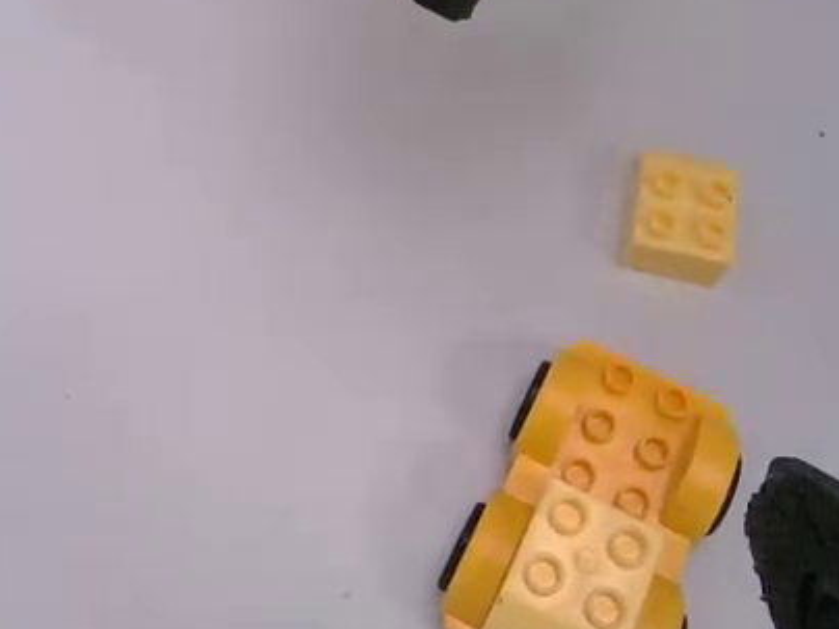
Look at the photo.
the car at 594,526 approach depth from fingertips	7.9 cm
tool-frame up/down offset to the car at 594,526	down: 9.0 cm
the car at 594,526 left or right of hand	right
